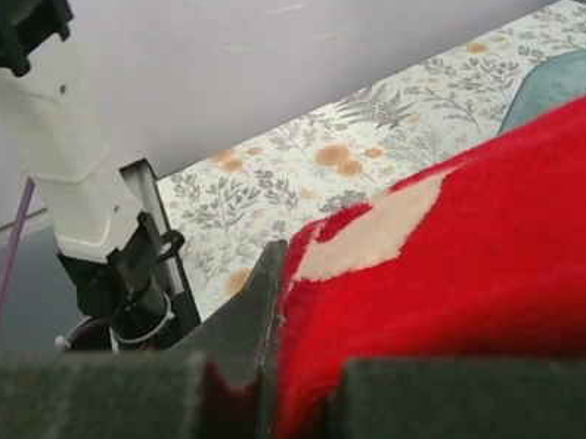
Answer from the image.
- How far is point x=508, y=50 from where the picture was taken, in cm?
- About 82.5 cm
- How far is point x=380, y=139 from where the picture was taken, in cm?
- About 75.3 cm
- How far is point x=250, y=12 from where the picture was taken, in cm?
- About 77.2 cm
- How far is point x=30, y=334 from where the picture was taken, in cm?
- About 66.6 cm
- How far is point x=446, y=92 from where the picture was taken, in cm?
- About 78.9 cm
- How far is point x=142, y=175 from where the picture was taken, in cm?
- About 84.0 cm
